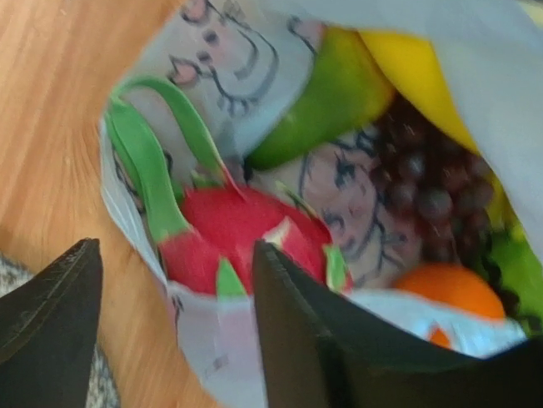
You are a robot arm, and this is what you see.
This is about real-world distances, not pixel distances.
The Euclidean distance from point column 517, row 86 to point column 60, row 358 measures 18.5 cm.
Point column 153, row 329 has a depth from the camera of 32.8 cm.
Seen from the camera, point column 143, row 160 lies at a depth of 26.0 cm.
